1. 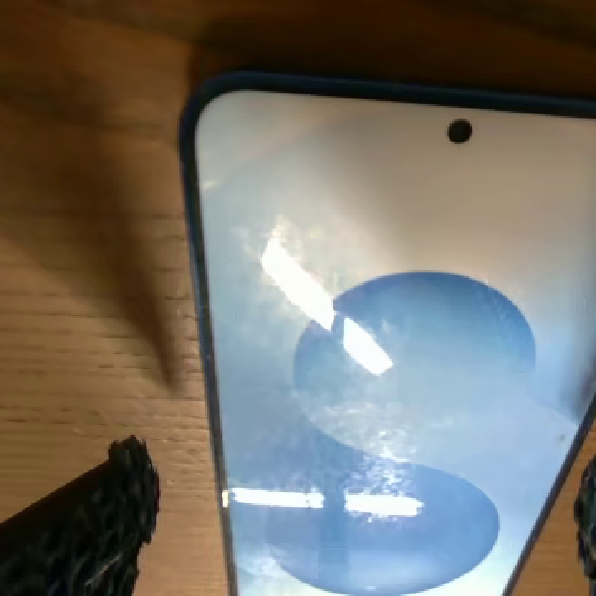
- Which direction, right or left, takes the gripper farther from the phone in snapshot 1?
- left
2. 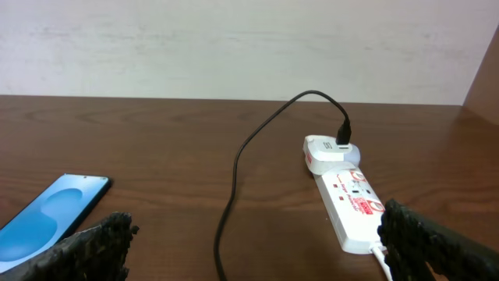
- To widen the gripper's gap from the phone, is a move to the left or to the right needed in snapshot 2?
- right
